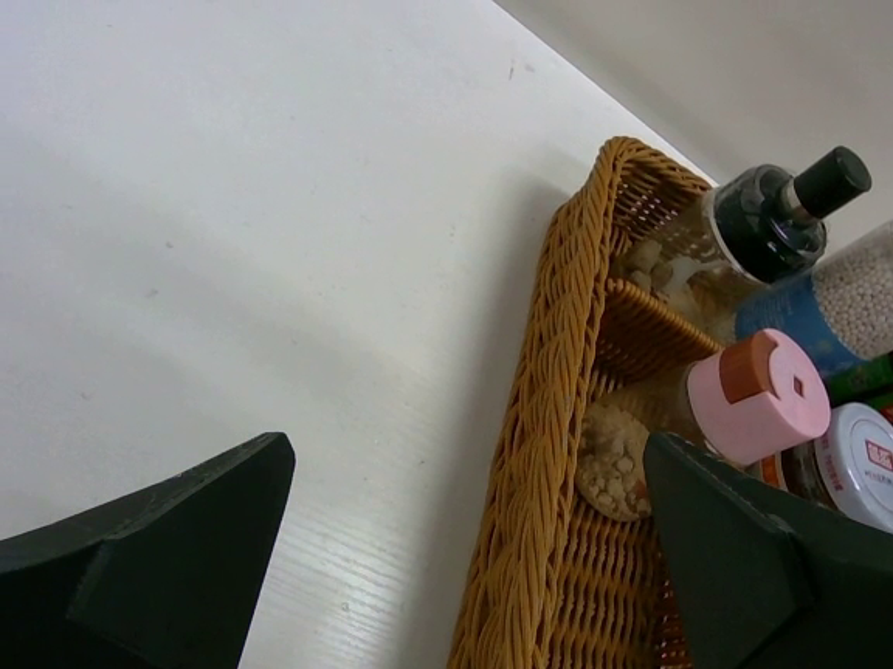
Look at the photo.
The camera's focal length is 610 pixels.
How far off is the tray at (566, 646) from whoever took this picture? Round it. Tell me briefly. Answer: Close to 0.26 metres.
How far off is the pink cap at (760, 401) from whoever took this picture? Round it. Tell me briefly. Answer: Close to 0.22 metres.
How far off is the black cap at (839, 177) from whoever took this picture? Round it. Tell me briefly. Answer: Close to 0.27 metres.
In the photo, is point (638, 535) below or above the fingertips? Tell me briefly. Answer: Point (638, 535) appears below the fingertips in the photo.
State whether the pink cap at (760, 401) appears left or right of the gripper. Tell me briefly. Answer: Going by the photo, right.
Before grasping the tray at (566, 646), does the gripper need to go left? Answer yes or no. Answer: no
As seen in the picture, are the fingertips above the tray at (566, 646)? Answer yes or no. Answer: Yes.
